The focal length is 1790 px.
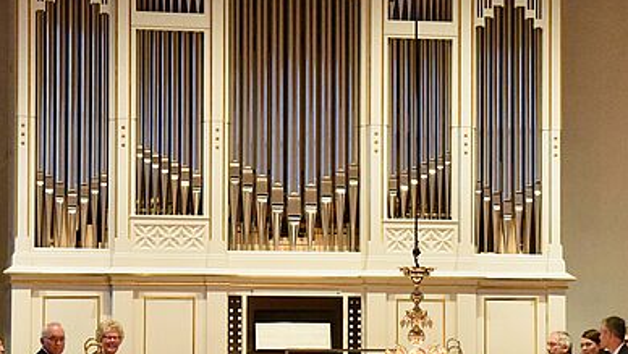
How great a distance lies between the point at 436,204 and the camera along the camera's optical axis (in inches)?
663

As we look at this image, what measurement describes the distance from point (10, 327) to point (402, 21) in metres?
4.64

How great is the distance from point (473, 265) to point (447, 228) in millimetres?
425

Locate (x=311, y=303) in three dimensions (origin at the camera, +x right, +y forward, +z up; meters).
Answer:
(-0.02, 16.75, -1.18)

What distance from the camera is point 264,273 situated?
53.9ft

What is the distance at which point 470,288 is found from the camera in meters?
16.6

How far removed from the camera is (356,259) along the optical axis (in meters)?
16.6

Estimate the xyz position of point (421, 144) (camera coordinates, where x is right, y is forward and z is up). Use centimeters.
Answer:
(102, 1692, 31)

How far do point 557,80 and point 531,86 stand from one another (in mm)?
256

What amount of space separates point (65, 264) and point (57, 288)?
235 mm

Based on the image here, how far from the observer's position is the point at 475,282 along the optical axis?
16608 millimetres

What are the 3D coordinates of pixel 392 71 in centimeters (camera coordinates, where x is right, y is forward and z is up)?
(75, 1702, 100)

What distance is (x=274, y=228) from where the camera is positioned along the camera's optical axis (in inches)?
656

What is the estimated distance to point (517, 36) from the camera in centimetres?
1727

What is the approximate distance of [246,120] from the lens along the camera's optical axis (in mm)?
16785

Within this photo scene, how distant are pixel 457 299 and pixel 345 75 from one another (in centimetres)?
237

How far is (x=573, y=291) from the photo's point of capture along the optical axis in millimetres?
18783

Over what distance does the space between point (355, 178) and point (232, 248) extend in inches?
52.5
